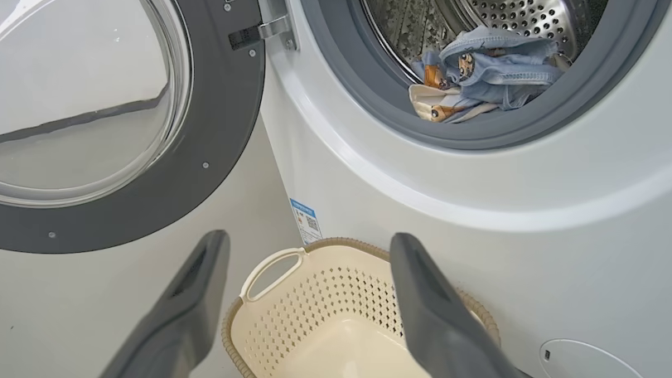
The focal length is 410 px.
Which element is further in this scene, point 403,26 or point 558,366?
point 403,26

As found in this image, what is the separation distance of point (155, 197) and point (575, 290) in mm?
428

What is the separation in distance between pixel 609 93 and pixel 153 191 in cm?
43.4

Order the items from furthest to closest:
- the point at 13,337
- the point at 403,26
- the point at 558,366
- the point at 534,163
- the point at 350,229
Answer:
the point at 13,337 → the point at 350,229 → the point at 403,26 → the point at 558,366 → the point at 534,163

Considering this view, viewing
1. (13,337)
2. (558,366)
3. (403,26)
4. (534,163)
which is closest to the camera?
(534,163)

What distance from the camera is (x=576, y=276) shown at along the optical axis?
33.5 cm

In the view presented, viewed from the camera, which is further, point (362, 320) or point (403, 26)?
point (362, 320)

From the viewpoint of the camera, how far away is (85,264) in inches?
30.84

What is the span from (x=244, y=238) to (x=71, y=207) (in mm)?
383

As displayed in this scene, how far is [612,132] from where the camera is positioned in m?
0.275

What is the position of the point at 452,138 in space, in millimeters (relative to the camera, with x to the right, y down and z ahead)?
(104, -46, 372)

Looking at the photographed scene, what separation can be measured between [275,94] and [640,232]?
38.9cm

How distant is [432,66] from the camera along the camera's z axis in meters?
0.418

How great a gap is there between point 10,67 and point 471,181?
42.6 cm

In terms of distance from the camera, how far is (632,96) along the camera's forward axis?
256mm

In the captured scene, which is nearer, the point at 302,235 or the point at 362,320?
the point at 362,320

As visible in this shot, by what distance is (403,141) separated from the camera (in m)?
0.418

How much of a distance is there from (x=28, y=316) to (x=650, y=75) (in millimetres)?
915

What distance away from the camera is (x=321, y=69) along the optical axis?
1.471ft

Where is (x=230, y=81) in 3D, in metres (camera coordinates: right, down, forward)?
(-0.117, -0.120, 0.439)

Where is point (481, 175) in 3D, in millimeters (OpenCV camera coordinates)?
(128, -12, 370)

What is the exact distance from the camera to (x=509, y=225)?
0.362 m

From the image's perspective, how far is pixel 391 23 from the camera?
46.4 cm
